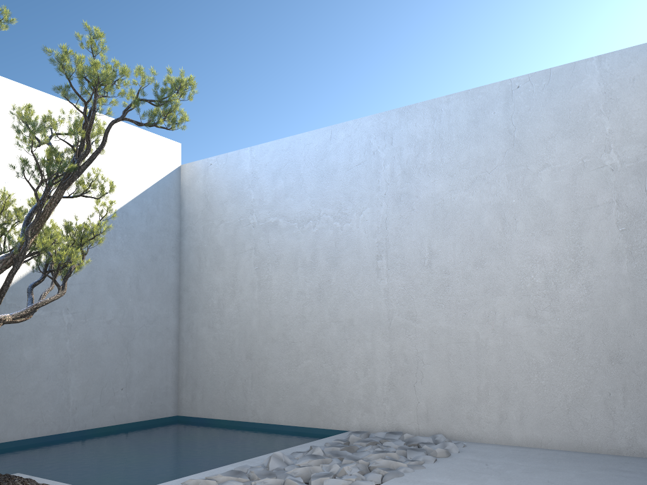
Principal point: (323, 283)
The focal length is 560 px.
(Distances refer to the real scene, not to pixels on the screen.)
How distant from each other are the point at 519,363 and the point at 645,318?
873mm

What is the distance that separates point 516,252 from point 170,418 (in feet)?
12.7

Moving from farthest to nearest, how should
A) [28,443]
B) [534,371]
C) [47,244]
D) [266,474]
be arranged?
1. [28,443]
2. [534,371]
3. [266,474]
4. [47,244]

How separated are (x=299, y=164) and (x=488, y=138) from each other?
181 cm

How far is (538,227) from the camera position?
13.4 feet

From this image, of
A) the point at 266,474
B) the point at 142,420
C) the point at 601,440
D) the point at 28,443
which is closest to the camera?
the point at 266,474

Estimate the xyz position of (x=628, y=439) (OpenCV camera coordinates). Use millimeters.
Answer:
(1998, 1022, 3655)

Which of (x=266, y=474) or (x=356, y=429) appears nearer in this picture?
(x=266, y=474)

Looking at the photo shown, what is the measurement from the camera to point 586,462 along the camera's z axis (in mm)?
3482

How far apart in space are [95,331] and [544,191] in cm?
408

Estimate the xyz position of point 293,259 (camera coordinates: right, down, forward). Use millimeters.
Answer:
(-284, -225, 5285)

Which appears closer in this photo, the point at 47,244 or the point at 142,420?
the point at 47,244

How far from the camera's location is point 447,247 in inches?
175

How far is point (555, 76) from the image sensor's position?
13.4 ft

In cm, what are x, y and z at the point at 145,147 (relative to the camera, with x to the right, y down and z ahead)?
(-186, -142, 586)

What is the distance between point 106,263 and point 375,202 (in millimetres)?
2641

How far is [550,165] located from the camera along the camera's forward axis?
406cm

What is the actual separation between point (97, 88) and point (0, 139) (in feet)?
7.32

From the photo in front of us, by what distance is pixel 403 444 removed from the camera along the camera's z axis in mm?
4038

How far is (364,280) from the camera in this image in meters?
4.84

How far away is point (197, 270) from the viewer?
598cm

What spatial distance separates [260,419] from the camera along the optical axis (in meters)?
5.35

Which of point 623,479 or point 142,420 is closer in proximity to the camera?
point 623,479
